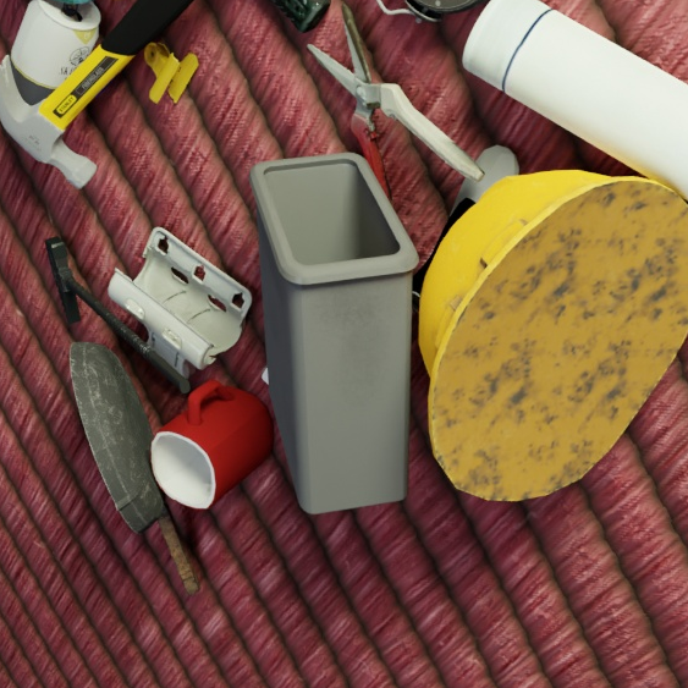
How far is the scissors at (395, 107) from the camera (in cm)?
87.6
